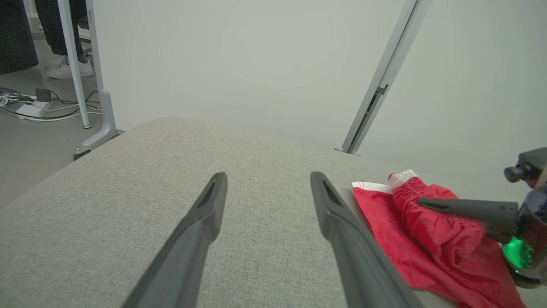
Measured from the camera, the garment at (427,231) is 8.8 inches away.
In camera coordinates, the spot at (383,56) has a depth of 26.0 inches.
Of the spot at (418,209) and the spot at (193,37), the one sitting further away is the spot at (193,37).
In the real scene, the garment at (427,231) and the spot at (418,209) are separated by 1.0 inches, point to point.
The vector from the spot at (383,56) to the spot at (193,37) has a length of 24.1 inches.
